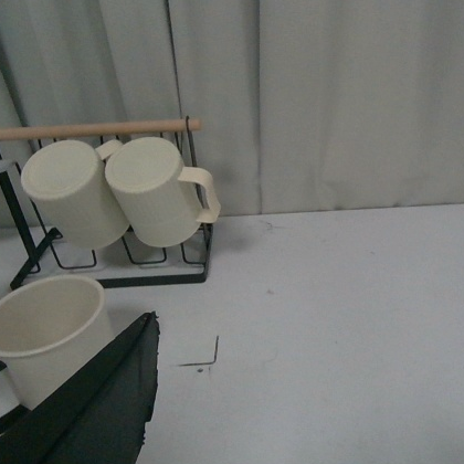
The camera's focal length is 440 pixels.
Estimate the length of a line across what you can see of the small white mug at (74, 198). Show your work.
True size ≈ 11.1 cm
Edge pixels: (68, 140), (79, 246)
Size in the image = √((79 − 68)² + (246 − 140)²) = 107 px
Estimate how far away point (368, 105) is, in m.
0.54
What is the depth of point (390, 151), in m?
0.59
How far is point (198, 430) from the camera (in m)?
0.35
